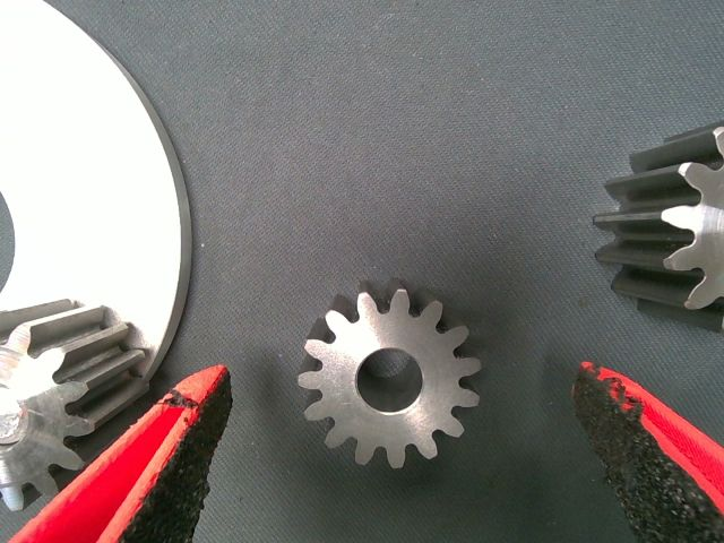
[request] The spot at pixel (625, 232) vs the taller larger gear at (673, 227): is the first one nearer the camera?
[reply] No.
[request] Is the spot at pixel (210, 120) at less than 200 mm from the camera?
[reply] Yes.
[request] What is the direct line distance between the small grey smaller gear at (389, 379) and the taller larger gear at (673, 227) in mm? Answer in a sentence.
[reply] The 3D distance between the small grey smaller gear at (389, 379) and the taller larger gear at (673, 227) comes to 74 mm.
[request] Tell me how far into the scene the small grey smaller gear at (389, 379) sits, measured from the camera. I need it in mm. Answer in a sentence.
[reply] In camera coordinates, the small grey smaller gear at (389, 379) has a depth of 115 mm.
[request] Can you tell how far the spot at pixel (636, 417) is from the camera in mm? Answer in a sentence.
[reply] From the lens, the spot at pixel (636, 417) is about 78 mm away.
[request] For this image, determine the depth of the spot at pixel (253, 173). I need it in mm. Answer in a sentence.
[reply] The distance between the lens and the spot at pixel (253, 173) is 115 mm.
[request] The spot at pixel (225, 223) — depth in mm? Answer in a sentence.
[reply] From the look of it, the spot at pixel (225, 223) is 116 mm from the camera.
